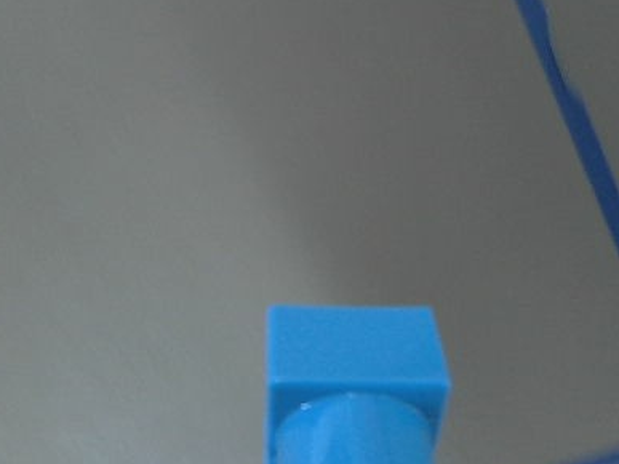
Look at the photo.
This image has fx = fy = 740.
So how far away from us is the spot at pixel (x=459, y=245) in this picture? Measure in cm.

35.1 centimeters

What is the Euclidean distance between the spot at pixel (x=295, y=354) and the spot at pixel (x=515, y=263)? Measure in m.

0.219 meters

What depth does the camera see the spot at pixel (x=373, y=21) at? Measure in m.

0.320 meters

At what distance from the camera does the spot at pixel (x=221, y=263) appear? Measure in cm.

37.1 centimeters

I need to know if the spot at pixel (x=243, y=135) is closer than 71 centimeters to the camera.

yes

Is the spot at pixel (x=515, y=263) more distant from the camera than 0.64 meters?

no

